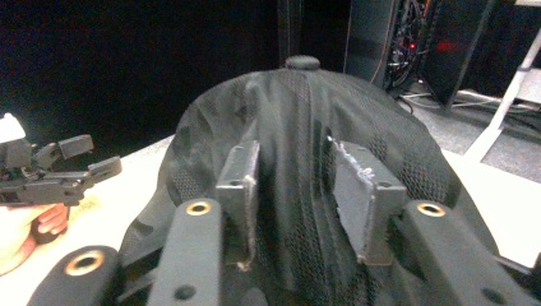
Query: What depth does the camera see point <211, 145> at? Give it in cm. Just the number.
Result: 14.0
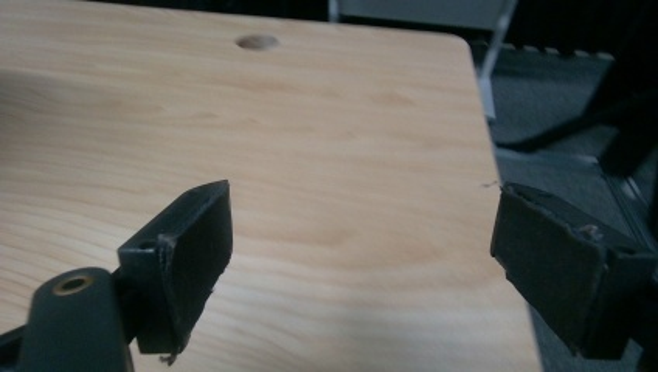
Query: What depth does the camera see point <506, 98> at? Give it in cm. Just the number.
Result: 148.8
